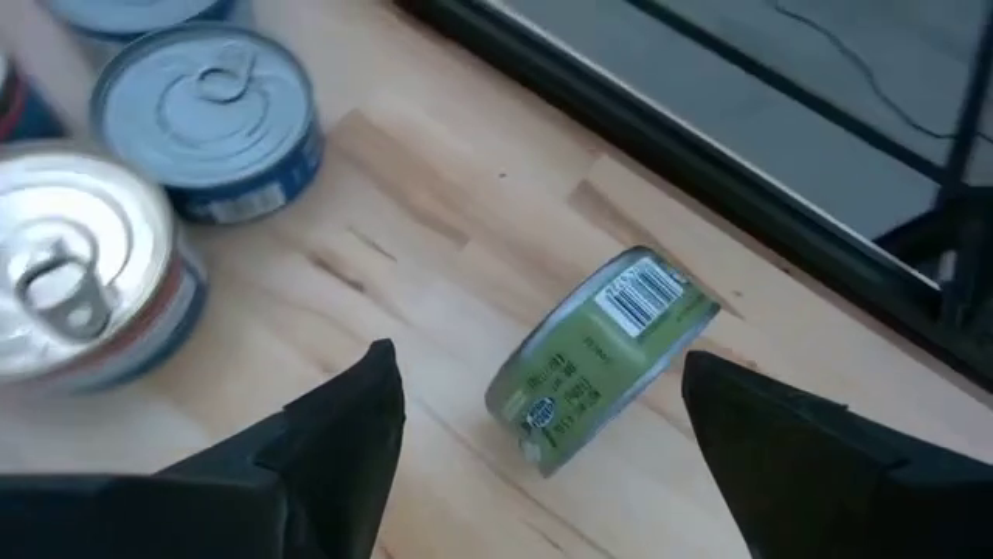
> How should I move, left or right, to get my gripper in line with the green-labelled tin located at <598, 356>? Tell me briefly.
Relative to my fingers, the green-labelled tin located at <598, 356> is on my right.
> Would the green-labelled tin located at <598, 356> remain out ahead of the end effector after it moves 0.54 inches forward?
yes
